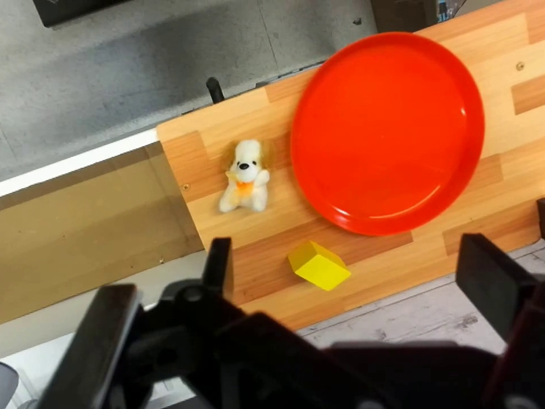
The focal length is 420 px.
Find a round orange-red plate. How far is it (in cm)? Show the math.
Position in the image: (386, 133)
Edge pixels: (341, 227), (434, 42)
Size in pixels = √((434 − 341)² + (227 − 42)²) = 207 px
Physical size ≈ 18.0 cm
Depth = focal length × physical size / size in pixels = 420 × 18.0 / 207 = 36.5 cm
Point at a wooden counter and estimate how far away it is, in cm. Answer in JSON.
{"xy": [532, 128], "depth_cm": 39.6}
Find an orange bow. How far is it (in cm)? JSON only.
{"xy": [244, 188], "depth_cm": 36.8}
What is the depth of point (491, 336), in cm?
33.5
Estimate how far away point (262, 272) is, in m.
0.421
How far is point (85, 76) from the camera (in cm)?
87.0
